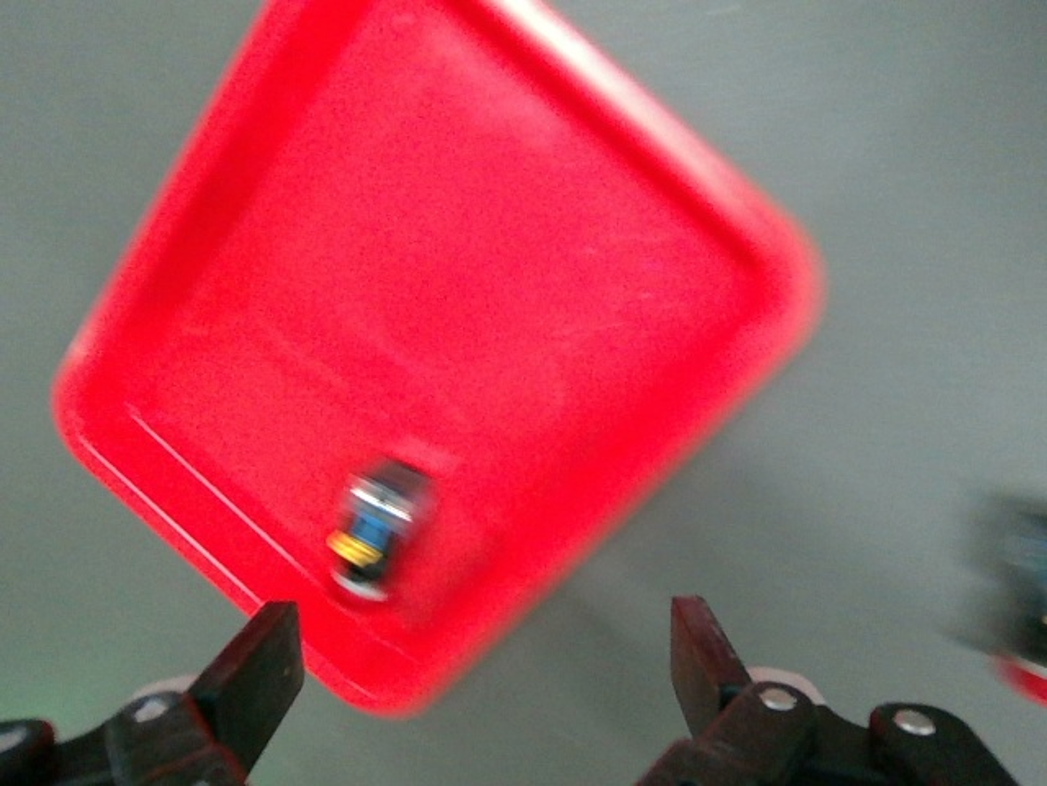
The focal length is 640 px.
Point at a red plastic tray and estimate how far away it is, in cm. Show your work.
Location: (493, 295)
Endpoints: (187, 559), (625, 72)
Size in pixels = sqrt((625 - 187)^2 + (559 - 72)^2) = 655 px
True size ≈ 33.0 cm
Depth = focal length * true size / size in pixels = 640 * 33.0 / 655 = 32.2 cm
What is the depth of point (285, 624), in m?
0.141
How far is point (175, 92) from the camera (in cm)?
32.0
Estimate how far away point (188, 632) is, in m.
0.401
